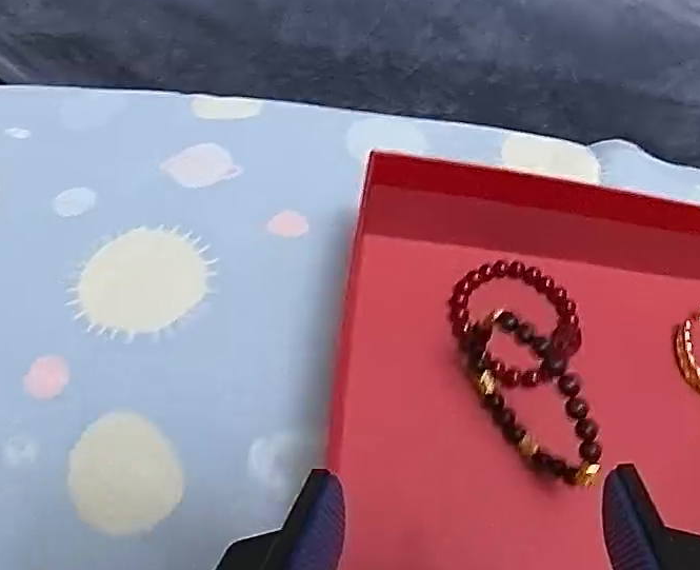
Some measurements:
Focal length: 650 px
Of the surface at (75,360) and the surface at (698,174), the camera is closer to the surface at (75,360).
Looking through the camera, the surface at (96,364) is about twenty-five centimetres away.
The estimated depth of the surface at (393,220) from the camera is thirty centimetres.
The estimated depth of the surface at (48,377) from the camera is twenty-five centimetres.
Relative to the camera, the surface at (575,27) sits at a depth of seventy centimetres.
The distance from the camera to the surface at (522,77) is seventy-three centimetres.
